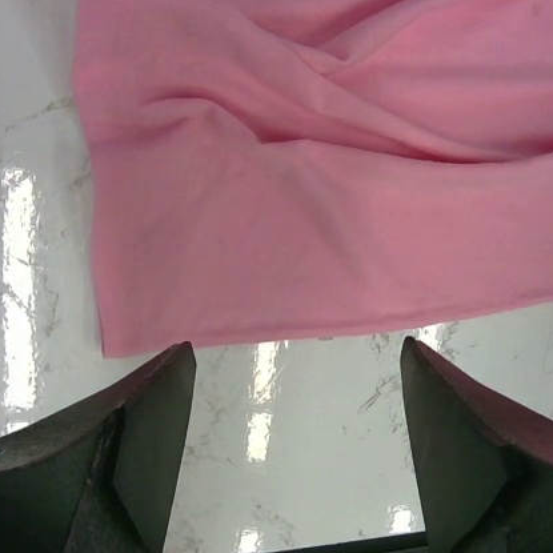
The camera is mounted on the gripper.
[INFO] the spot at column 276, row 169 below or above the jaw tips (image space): above
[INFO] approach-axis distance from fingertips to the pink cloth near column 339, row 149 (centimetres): 15
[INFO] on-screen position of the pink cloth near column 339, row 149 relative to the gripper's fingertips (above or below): above
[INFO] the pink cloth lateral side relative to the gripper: right
